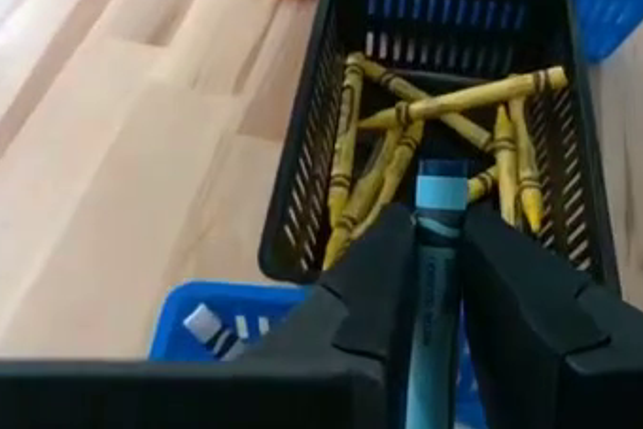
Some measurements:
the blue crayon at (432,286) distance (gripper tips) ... 0.7 inches
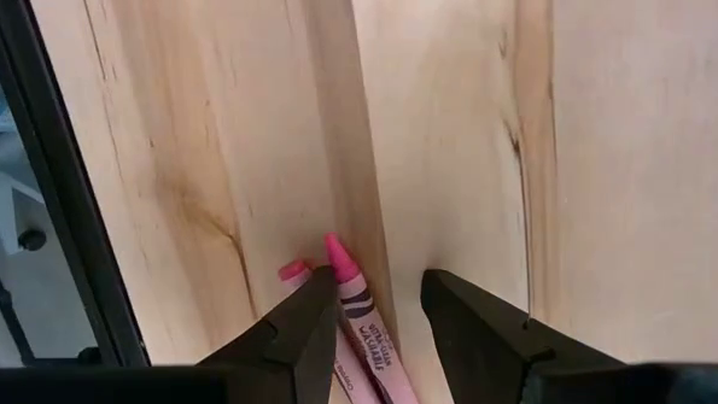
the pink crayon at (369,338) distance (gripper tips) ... 0.6 inches
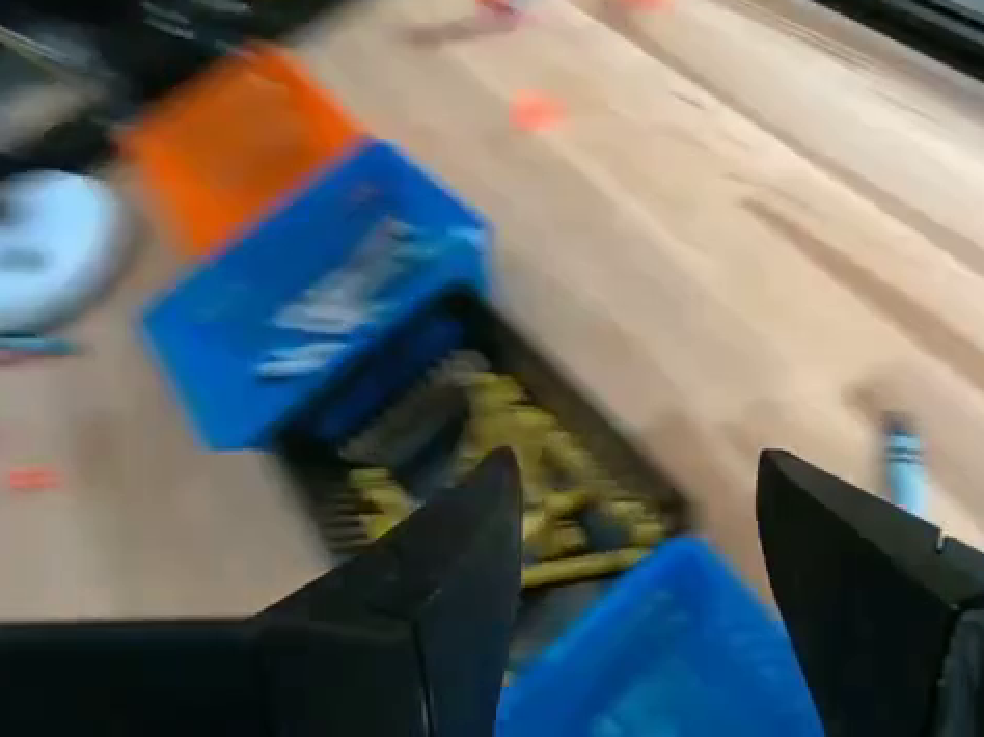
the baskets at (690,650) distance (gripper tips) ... 6.3 inches
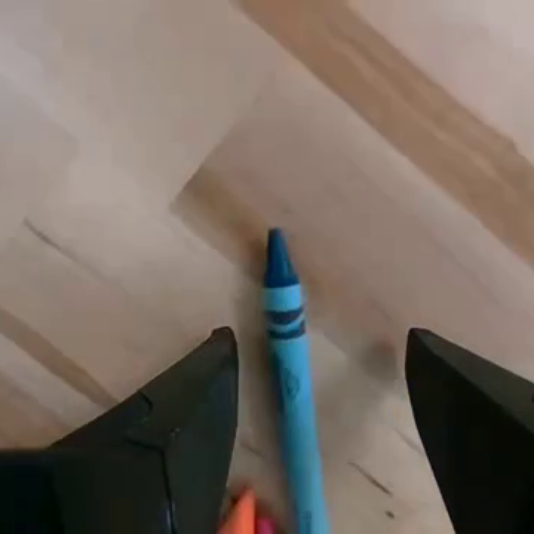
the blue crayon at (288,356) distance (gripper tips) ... 0.4 inches
